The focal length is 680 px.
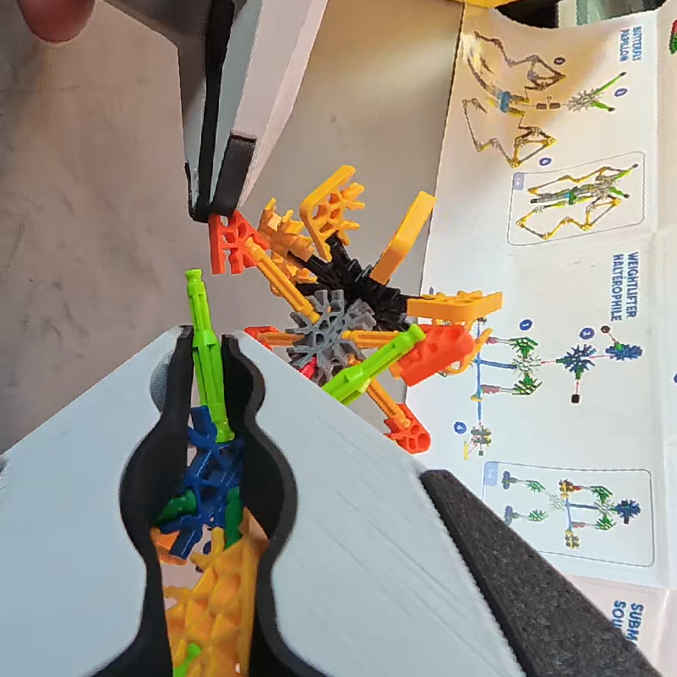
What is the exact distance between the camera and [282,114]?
141 millimetres

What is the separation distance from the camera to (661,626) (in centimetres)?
32.6

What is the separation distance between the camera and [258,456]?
101mm

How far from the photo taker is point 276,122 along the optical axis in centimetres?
14.0

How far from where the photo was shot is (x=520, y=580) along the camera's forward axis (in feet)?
0.270

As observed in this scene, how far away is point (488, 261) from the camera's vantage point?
430 mm

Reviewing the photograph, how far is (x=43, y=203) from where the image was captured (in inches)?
6.41
